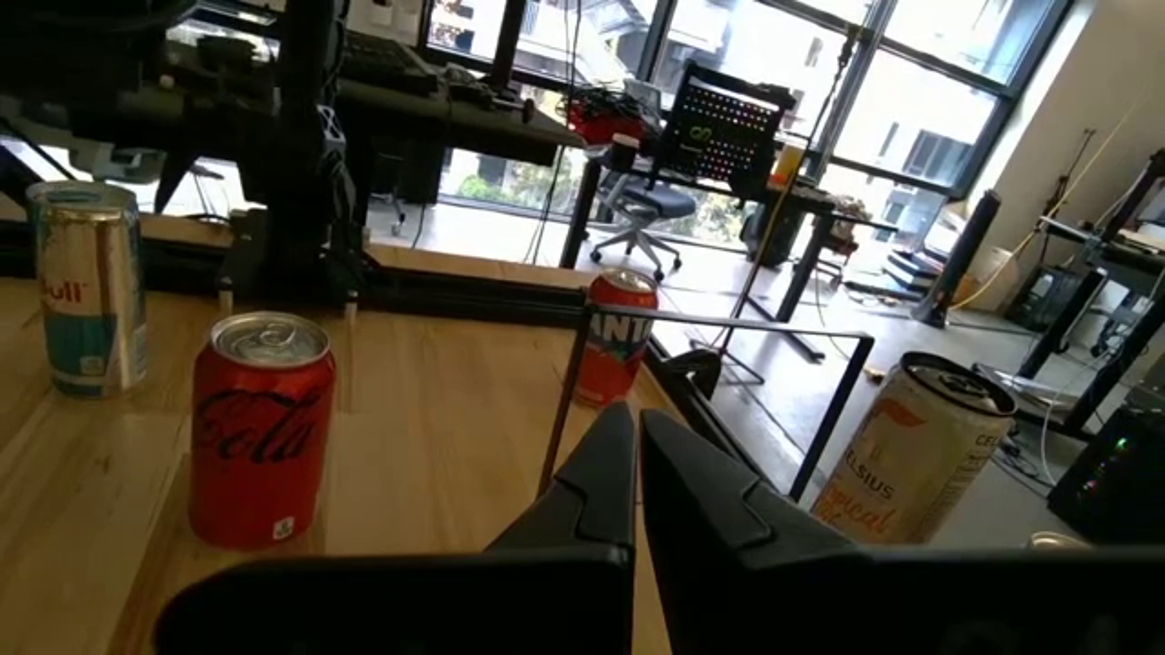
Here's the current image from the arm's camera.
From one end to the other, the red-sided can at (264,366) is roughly 5 inches.
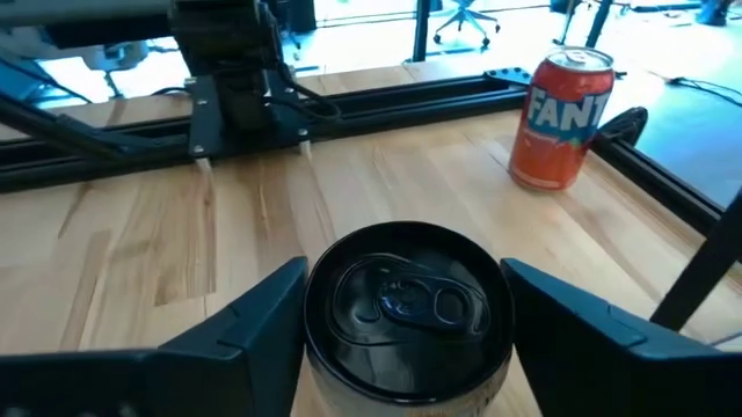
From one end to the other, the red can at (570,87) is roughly 5 inches.
